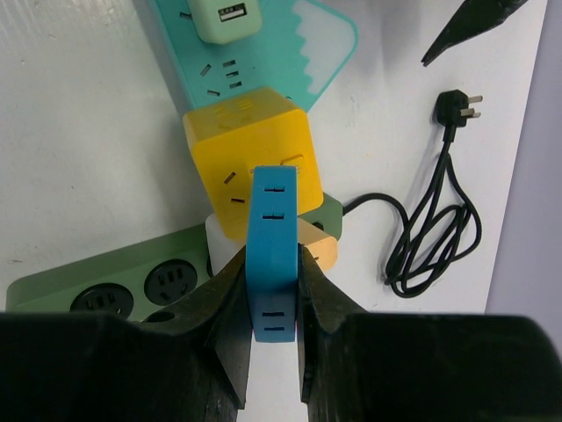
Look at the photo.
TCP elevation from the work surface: 12.7 cm.
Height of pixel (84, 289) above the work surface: 2.7 cm.
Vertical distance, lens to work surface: 23.6 cm.
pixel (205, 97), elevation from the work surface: 3.1 cm.
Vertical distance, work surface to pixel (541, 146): 2.8 cm.
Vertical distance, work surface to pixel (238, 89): 3.5 cm.
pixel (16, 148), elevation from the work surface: 0.0 cm.
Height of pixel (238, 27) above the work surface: 7.5 cm.
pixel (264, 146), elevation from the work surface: 9.1 cm.
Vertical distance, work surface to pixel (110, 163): 0.0 cm.
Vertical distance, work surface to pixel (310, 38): 4.4 cm.
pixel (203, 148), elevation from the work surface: 8.3 cm.
